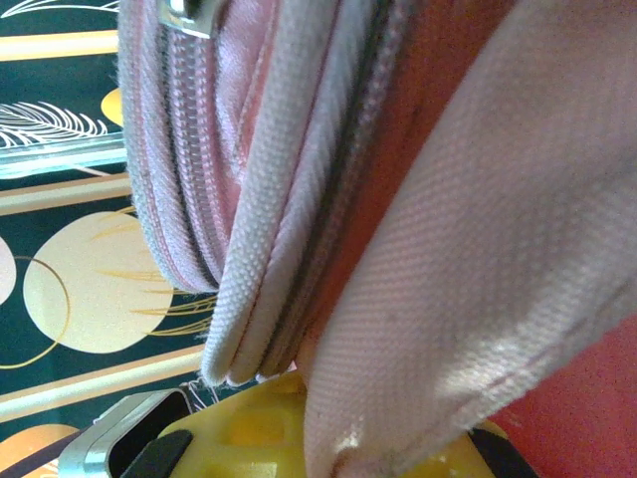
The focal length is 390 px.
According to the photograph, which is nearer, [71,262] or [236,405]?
[236,405]

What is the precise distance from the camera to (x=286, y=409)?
0.07 m

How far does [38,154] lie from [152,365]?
1.414 feet

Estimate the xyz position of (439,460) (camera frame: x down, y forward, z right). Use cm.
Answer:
(3.2, 5.8, 1.8)

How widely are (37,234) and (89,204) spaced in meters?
0.10

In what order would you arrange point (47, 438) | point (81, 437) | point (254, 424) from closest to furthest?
1. point (254, 424)
2. point (81, 437)
3. point (47, 438)

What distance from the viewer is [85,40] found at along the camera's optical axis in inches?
19.74

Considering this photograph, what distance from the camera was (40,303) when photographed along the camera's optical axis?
2.229ft

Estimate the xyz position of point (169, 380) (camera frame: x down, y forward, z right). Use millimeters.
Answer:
(246, 699, -265)

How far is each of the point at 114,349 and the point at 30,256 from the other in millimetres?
223

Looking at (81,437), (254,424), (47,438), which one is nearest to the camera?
(254,424)

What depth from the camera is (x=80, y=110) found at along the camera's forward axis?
2.085 feet

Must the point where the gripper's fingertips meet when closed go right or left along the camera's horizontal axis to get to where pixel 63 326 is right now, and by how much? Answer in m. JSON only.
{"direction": "left", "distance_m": 0.448}

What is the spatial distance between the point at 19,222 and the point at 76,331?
0.22 meters

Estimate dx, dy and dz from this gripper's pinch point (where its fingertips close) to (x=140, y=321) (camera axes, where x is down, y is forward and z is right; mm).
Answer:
(107, 619, -325)

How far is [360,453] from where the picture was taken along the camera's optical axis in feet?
0.18

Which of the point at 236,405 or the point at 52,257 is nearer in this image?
the point at 236,405

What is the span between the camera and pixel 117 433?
14.0 cm

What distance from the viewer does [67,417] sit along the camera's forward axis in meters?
0.66

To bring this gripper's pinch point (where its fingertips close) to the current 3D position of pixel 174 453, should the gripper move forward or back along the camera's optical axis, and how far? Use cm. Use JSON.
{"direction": "back", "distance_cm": 3.5}

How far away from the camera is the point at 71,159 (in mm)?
726

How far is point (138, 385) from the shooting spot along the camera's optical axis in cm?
68.7

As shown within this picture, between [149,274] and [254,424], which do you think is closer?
[254,424]

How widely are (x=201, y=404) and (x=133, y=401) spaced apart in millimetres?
599

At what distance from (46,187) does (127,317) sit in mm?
287

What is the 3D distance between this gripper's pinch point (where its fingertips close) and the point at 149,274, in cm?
71.1

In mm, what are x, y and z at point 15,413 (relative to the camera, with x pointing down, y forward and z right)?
(282, 646, -502)
